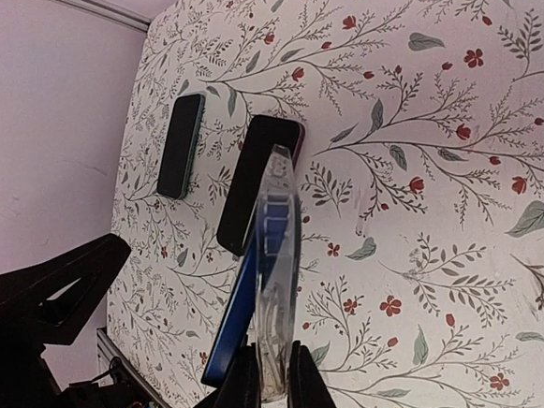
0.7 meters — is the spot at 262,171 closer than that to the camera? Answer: Yes
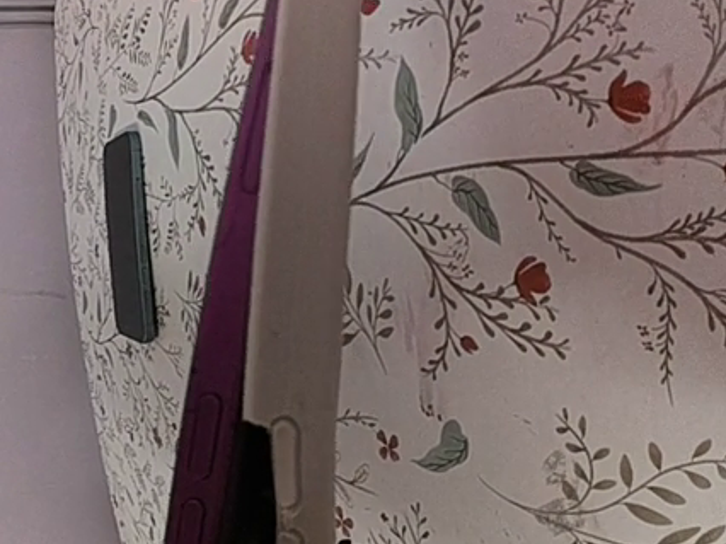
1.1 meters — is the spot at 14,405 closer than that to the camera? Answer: Yes
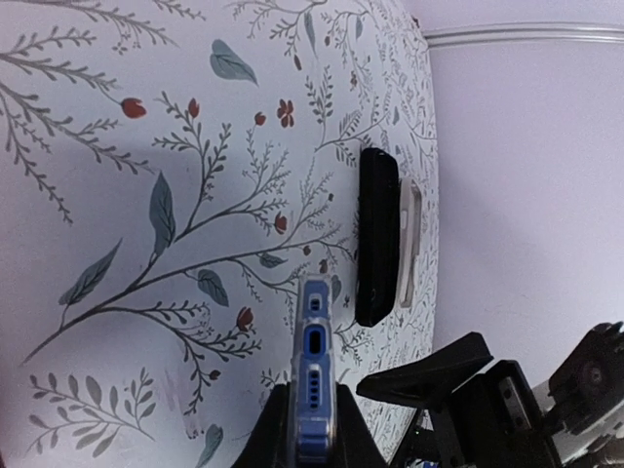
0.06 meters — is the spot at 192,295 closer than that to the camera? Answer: No
